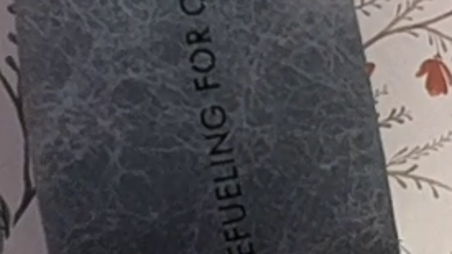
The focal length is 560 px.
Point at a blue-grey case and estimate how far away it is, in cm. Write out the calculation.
Pixel: (201, 99)
Endpoints: (32, 137), (366, 81)
Span in the image = √((366 - 32)² + (137 - 81)²) = 339 px
Actual span ≈ 6.3 cm
Depth = focal length × actual span / span in the image = 560 × 6.3 / 339 = 10.4 cm
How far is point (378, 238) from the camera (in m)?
0.104
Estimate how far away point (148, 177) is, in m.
0.093
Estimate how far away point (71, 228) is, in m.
0.087
